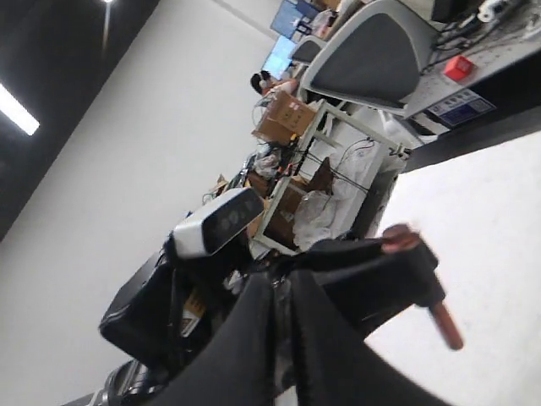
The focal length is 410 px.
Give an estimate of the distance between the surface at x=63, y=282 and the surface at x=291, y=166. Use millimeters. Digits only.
2284
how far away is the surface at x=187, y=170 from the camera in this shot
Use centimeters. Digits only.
385
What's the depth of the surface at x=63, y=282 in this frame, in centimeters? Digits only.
346
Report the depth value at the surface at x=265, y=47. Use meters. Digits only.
4.29
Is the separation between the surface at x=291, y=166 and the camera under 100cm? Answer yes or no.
No
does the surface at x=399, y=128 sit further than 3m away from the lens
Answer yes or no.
No
